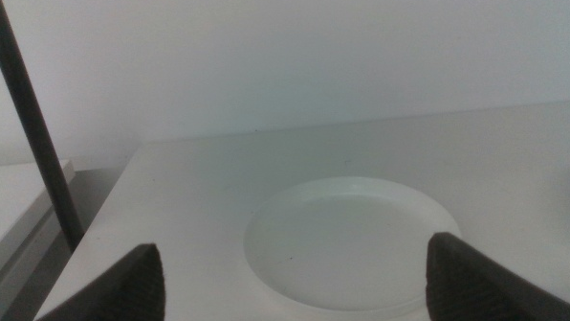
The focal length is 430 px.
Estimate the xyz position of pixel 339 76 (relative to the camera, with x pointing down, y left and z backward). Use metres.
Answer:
(-0.119, -0.078, -0.611)

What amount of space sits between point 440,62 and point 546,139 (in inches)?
6.61

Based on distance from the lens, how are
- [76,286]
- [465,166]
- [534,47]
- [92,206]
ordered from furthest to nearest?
[92,206] → [534,47] → [465,166] → [76,286]

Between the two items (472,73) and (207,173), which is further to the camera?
(472,73)

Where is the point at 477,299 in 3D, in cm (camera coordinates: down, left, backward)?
(2.9, -4.0, -9.1)

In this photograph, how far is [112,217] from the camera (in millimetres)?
478

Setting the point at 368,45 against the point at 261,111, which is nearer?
the point at 368,45

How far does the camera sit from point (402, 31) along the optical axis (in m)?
0.583

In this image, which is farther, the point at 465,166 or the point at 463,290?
the point at 465,166

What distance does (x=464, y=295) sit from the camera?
9.6 cm

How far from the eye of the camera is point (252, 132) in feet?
2.141

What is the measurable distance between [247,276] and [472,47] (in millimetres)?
445

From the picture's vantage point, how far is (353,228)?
410 millimetres

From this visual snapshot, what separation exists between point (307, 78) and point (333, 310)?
37.9 centimetres

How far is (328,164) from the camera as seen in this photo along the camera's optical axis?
0.541 meters

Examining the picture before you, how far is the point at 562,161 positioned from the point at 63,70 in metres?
0.646

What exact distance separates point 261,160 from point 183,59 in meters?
0.180

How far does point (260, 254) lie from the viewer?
384 millimetres

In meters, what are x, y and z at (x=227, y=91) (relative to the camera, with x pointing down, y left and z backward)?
(-0.099, 0.083, -0.621)

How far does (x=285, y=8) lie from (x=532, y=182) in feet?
1.186

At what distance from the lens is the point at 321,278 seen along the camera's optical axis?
13.93 inches

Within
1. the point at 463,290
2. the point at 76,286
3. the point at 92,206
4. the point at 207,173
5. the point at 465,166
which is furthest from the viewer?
the point at 92,206

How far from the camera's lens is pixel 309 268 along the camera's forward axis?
366 millimetres
